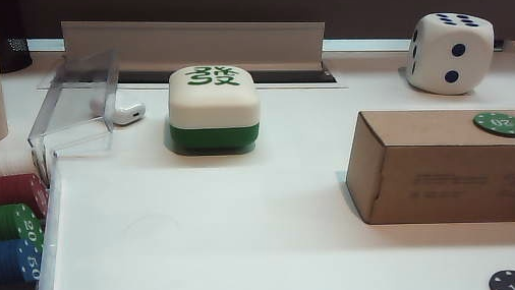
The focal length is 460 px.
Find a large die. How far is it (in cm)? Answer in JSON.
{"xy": [450, 49], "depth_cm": 55.7}
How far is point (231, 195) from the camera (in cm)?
39.3
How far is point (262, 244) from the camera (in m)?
0.34
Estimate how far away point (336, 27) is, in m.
0.70
